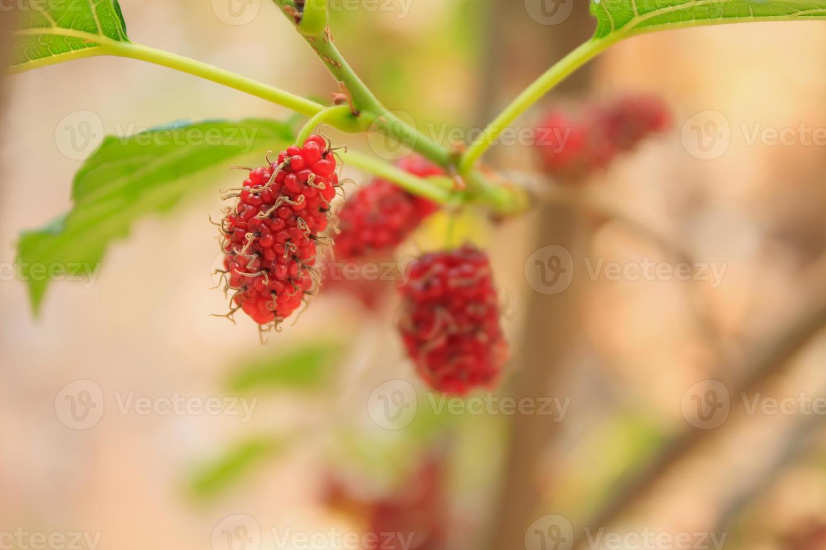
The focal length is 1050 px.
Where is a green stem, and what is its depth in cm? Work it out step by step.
Pixel: (213, 76)
Edge pixels: (103, 46), (322, 109)
Span in the image = sqrt((322 - 103)**2 + (109 - 46)**2) = 228 px
Physical span ~ 2.9 cm
Depth = focal length * physical span / span in the image = 1050 * 2.9 / 228 = 13.4 cm
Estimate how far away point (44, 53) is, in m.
0.136
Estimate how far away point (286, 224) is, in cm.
13.3
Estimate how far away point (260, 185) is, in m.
0.135
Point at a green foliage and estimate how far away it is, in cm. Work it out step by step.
Pixel: (138, 188)
Edge pixels: (20, 260), (275, 122)
Span in the image = sqrt((275 - 20)**2 + (260 - 122)**2) = 290 px
Physical span ~ 4.3 cm
Depth = focal length * physical span / span in the image = 1050 * 4.3 / 290 = 15.6 cm
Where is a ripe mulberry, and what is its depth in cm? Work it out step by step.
Pixel: (278, 231)
Edge pixels: (252, 317), (311, 136)
Span in the image = sqrt((311 - 252)**2 + (317 - 136)**2) = 190 px
Physical span ~ 2.4 cm
Depth = focal length * physical span / span in the image = 1050 * 2.4 / 190 = 13.3 cm
